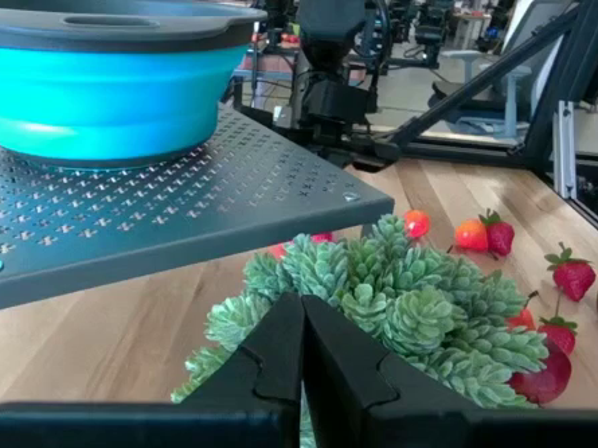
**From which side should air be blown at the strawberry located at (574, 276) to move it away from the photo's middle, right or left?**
Left.

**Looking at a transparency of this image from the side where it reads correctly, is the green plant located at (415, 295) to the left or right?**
Right.

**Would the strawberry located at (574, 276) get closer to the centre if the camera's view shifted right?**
Yes.

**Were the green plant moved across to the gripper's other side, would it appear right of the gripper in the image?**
No.

